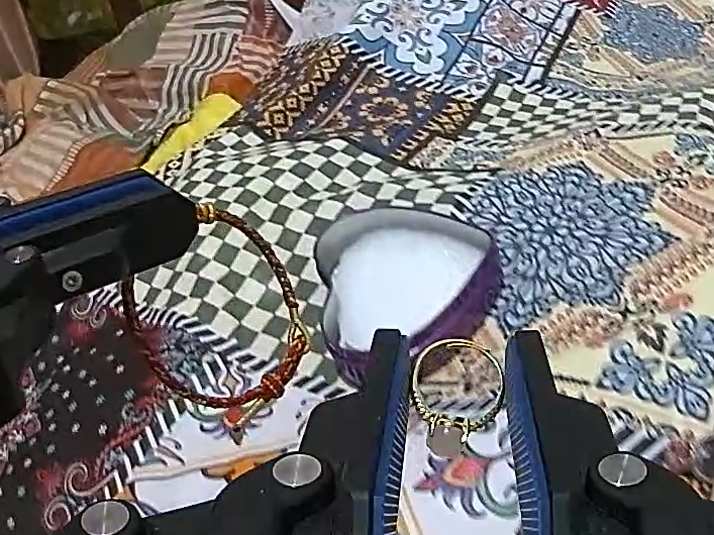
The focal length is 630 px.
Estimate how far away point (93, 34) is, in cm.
146.2
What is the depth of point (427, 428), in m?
0.255
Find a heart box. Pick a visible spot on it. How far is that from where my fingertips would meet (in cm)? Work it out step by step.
Where the fingertips would meet: pixel (450, 370), depth ≈ 12.9 cm
Heart box: pixel (406, 288), depth ≈ 32.4 cm
Ahead = object depth − fingertip depth = 32.4 − 12.9 = 19.5 cm
Right of the fingertips ≈ -2.1 cm
Down from the fingertips ≈ 1.0 cm
Distance = √(ahead² + right² + down²) = √(19.5² + (-2.1)² + 1.0²) = 19.6 cm
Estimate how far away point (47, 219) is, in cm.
13.1
